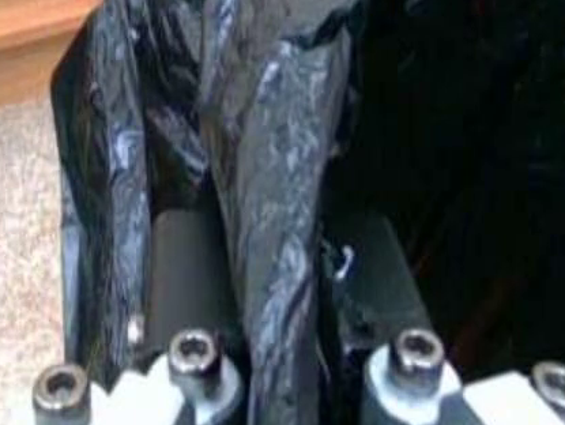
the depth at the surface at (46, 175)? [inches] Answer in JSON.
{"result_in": 24.5}
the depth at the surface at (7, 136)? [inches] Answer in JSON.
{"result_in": 25.8}
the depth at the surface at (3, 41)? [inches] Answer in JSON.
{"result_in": 25.6}
